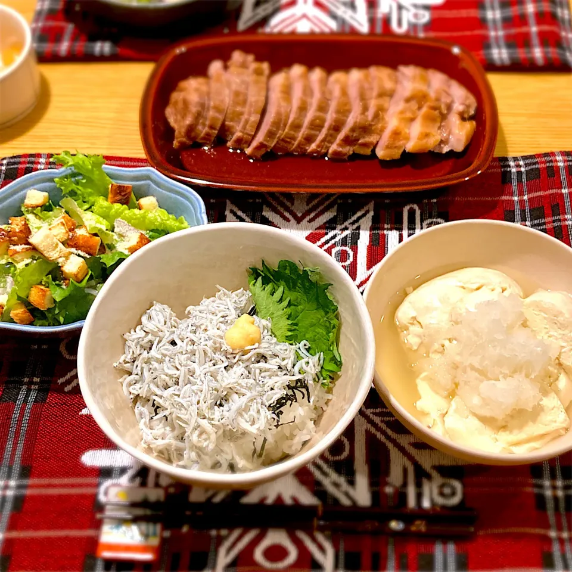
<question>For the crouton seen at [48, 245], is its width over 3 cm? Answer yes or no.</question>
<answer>No</answer>
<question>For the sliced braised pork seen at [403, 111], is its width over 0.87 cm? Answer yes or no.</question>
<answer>Yes</answer>
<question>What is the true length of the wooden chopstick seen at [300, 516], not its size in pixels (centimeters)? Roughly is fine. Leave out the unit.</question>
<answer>20</answer>
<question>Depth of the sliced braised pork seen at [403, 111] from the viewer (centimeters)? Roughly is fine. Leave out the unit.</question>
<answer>55</answer>
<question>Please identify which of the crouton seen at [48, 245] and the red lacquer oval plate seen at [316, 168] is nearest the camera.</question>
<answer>crouton</answer>
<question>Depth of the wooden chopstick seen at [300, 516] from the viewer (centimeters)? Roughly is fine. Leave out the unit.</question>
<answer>41</answer>
